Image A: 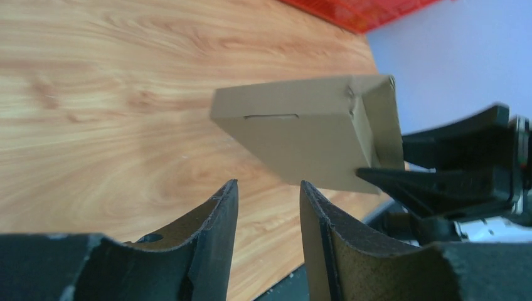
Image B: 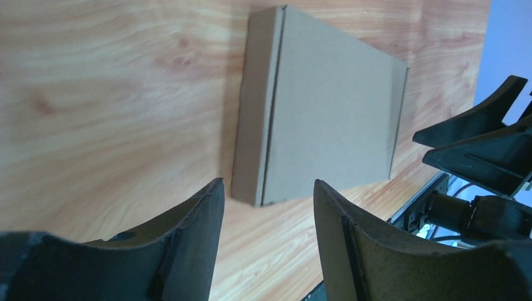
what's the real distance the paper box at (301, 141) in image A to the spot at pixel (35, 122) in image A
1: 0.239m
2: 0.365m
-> 1
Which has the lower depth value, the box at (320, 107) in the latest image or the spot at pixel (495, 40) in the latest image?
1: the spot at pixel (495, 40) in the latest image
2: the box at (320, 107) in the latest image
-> 2
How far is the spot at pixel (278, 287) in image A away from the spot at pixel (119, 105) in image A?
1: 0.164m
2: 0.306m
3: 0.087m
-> 2
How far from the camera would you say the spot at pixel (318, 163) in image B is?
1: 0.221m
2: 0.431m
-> 1
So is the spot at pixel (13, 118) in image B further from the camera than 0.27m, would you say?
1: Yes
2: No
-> 2
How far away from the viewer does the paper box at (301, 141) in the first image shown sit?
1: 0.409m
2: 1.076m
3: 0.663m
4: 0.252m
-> 4
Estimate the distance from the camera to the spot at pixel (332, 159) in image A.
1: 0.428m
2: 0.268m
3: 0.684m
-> 2
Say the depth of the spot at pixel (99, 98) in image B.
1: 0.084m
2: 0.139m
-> 2
